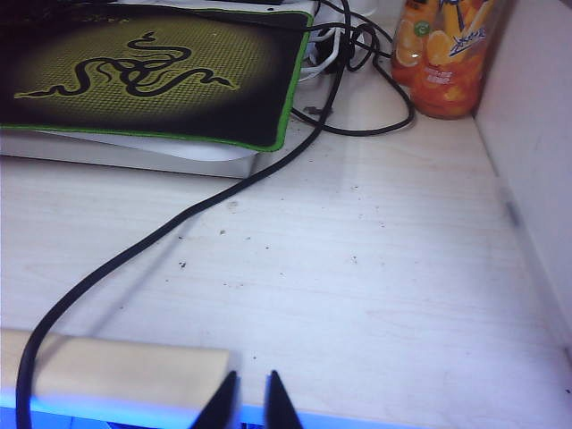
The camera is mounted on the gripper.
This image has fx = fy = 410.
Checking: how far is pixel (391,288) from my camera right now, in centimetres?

26.2 centimetres

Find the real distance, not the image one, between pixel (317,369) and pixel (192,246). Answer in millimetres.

121 millimetres

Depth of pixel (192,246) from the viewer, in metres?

0.284 metres

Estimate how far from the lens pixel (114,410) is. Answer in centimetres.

19.5 centimetres

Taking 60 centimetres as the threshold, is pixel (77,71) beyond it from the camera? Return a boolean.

False

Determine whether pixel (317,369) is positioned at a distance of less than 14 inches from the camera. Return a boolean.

True

